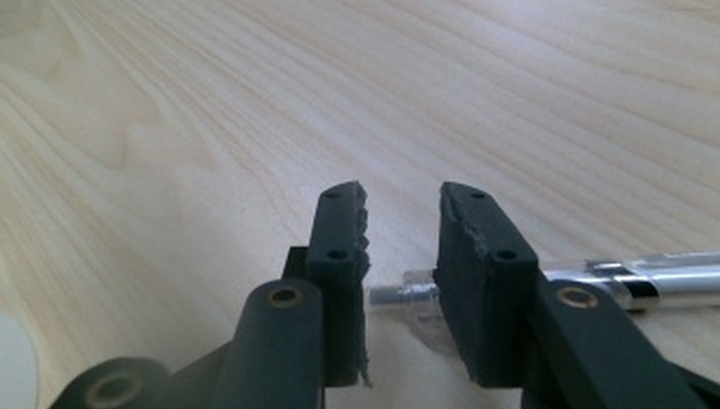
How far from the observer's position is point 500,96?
153mm

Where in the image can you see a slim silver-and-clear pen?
(662, 280)

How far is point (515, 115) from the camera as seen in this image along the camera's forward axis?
0.483 ft

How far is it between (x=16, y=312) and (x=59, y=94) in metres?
0.105

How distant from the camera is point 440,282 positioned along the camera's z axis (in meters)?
0.094

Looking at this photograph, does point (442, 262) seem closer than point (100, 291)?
Yes

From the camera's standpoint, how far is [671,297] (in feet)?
0.339

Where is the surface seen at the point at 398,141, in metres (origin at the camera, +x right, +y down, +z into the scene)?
(0.013, -0.020, 0.151)

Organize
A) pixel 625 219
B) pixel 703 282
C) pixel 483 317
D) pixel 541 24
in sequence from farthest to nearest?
pixel 541 24, pixel 625 219, pixel 703 282, pixel 483 317

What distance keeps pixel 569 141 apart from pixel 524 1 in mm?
69

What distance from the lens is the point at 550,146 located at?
139mm

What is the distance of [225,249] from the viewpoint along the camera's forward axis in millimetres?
142

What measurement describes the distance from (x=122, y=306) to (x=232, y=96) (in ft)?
0.279

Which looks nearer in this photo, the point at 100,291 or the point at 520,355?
the point at 520,355

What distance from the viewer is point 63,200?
16.8cm

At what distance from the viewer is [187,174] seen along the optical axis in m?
0.163

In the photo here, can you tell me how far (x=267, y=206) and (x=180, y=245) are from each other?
29 millimetres

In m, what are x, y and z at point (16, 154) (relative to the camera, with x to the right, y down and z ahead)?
(-0.139, -0.020, 0.189)
